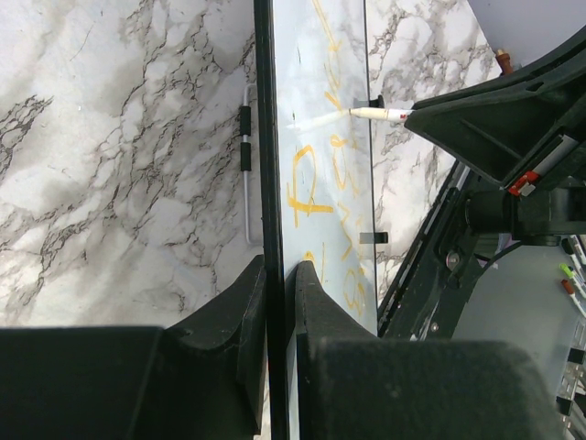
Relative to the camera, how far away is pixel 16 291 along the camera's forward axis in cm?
24.2

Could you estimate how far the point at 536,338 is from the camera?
66.3cm

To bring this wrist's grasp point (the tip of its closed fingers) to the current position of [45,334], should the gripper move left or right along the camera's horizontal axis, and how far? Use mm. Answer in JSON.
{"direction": "left", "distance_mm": 18}

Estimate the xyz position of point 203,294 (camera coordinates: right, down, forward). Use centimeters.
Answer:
(-8.1, 6.2, 31.5)

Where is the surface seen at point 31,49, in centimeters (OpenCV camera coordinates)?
(-18.4, -12.2, 24.8)

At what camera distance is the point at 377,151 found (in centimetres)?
44.1

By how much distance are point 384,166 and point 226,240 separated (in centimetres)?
22.7

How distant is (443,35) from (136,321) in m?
0.55

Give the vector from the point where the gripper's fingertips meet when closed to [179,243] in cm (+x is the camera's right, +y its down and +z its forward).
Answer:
(-9.2, -0.3, 15.4)

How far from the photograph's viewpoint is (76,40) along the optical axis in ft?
0.86

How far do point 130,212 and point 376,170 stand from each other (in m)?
0.28

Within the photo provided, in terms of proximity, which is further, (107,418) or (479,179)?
(479,179)

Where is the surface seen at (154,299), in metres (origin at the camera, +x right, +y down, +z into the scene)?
(-0.116, 0.061, 0.292)

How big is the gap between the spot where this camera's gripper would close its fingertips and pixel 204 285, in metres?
0.18

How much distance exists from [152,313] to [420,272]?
0.34 metres

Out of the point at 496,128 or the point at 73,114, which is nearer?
the point at 496,128

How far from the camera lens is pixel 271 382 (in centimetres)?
11.5

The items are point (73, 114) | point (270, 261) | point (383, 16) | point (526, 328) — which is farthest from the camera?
point (526, 328)

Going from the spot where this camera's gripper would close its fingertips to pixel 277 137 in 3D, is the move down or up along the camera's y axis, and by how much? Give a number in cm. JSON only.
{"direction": "up", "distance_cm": 4.9}

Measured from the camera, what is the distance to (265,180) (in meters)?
0.12

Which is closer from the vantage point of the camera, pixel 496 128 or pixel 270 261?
pixel 270 261

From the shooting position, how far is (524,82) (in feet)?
0.74

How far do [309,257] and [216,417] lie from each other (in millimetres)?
100

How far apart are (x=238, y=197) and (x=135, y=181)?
0.297ft

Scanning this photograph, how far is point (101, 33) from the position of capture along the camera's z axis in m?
0.27

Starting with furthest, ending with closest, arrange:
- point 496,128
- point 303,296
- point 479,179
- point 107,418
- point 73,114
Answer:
point 479,179
point 73,114
point 496,128
point 303,296
point 107,418

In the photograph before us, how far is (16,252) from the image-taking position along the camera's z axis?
24.2cm
